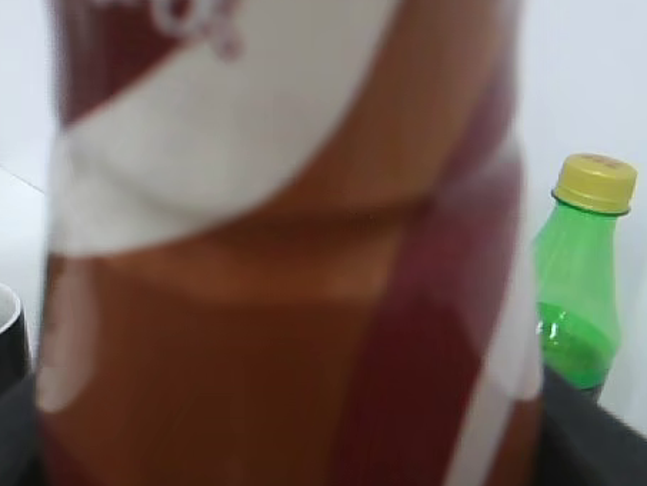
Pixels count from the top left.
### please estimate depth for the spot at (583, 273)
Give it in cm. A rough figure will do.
31 cm.

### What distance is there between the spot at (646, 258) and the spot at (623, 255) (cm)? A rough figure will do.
1 cm.

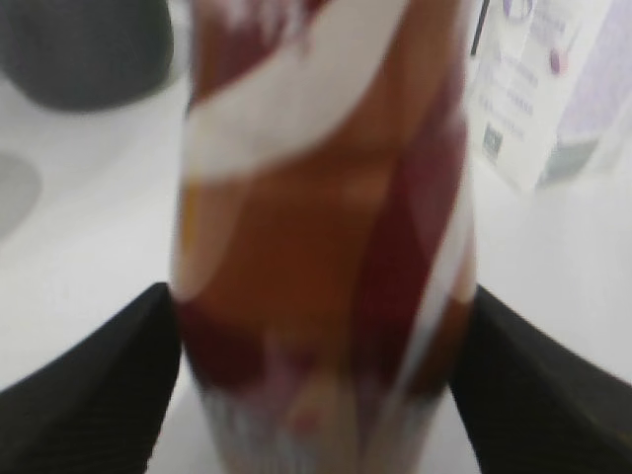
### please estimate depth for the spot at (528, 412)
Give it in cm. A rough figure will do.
8 cm.

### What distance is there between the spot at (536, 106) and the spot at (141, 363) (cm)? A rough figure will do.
17 cm.

